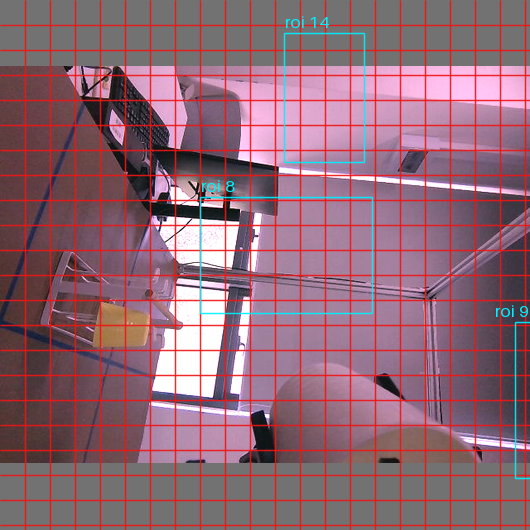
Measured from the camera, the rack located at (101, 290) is 0.64 metres away.
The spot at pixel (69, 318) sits 0.71 metres from the camera.
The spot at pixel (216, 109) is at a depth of 2.32 metres.
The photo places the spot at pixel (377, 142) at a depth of 2.57 metres.
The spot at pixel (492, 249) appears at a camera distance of 0.95 metres.
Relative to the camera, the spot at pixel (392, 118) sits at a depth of 2.34 metres.
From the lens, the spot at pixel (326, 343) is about 2.55 metres away.
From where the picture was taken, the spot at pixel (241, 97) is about 2.30 metres away.
